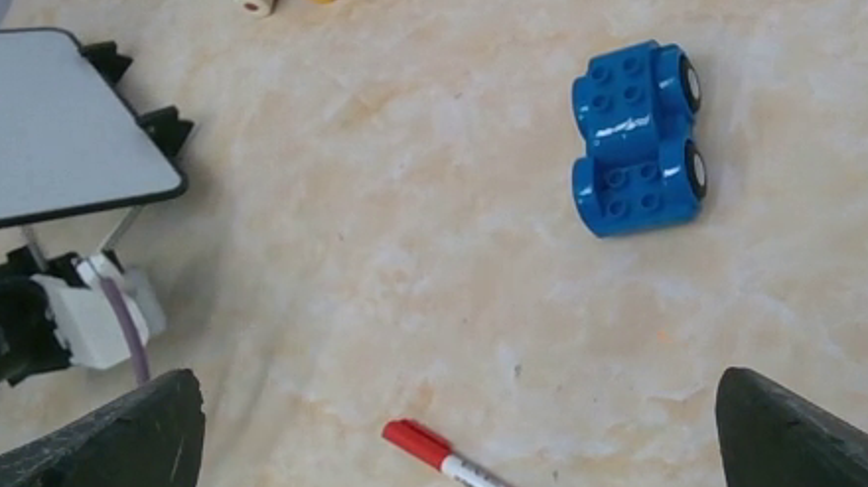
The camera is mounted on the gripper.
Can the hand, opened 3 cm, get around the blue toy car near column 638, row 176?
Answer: no
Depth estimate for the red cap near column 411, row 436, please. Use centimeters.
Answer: 42.9 cm
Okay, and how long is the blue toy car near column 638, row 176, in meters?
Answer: 0.088 m
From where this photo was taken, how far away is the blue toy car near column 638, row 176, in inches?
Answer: 15.9 in
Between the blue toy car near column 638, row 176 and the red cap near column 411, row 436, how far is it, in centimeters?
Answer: 17.0 cm
